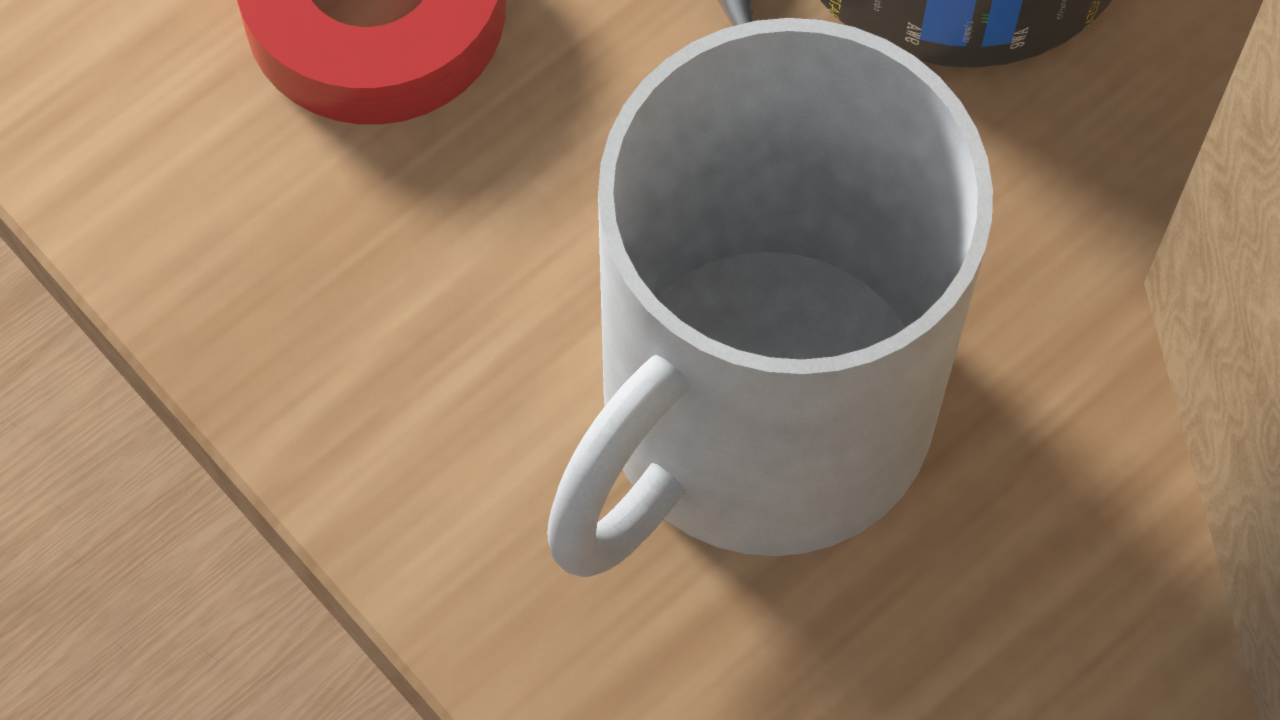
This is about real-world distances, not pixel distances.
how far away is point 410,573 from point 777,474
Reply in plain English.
Between point 777,474 and point 410,573, the distance is 0.098 meters.
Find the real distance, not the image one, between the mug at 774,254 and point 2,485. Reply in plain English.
The 3D distance between the mug at 774,254 and point 2,485 comes to 0.824 meters.
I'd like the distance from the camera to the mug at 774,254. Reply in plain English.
From the viewpoint of this photo, the mug at 774,254 is 0.652 meters away.
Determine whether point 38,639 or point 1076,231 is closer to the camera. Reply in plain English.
In this photo, of point 38,639 and point 1076,231, the one closer to the camera is point 1076,231.
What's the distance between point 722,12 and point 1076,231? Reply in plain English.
The distance of point 722,12 from point 1076,231 is about 0.104 meters.
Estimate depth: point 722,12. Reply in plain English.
The distance between the lens and point 722,12 is 0.682 meters.
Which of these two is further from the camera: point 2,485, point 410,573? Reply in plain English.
Of point 2,485 and point 410,573, the one farther from the camera is point 2,485.
